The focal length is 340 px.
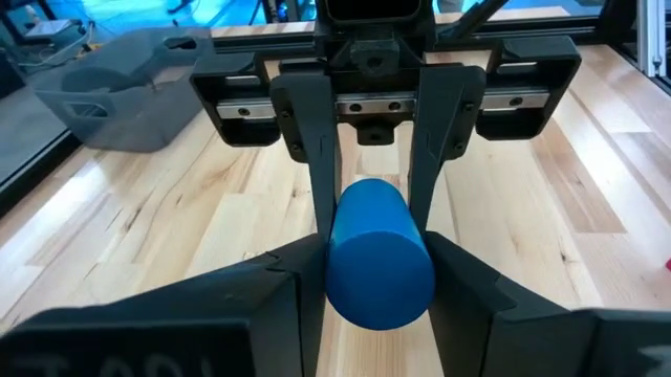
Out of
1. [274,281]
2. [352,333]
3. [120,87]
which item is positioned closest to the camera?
[274,281]

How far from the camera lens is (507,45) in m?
0.159

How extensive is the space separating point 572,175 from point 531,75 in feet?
0.684

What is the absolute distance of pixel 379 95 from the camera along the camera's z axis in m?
0.177

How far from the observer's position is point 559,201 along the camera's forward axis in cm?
30.0

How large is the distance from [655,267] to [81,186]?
1.762ft

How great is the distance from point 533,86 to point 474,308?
0.470 feet

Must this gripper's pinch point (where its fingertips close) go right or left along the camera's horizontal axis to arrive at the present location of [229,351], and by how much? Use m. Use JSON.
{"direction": "left", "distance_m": 0.022}

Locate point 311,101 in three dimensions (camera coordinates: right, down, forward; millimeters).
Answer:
(-12, -42, 156)

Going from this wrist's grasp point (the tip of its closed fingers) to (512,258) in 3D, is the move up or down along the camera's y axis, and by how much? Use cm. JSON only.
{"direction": "down", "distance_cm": 3.2}

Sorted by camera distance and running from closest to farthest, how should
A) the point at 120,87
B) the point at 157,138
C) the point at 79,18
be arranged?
the point at 157,138 → the point at 120,87 → the point at 79,18

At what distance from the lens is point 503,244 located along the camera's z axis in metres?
0.272

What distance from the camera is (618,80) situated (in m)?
0.441

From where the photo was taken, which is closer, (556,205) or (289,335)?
(289,335)

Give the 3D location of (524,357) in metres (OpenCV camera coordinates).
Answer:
(0.029, 0.026, 0.052)

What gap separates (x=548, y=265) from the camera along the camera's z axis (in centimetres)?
25.6

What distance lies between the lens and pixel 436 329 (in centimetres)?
8.8

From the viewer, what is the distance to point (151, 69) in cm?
54.3

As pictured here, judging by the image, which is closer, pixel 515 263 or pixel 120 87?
pixel 515 263

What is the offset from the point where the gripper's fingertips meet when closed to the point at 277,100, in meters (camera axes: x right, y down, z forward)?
(-0.039, -0.063, 0.052)

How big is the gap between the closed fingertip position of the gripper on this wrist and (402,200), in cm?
2.6

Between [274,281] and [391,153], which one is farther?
[391,153]

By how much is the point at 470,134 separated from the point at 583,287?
16.2 centimetres

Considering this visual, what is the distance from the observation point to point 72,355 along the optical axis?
36 mm

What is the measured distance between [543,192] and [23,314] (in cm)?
44.7

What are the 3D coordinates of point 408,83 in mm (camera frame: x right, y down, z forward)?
(36, -56, 173)

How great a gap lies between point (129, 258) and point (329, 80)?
252 mm
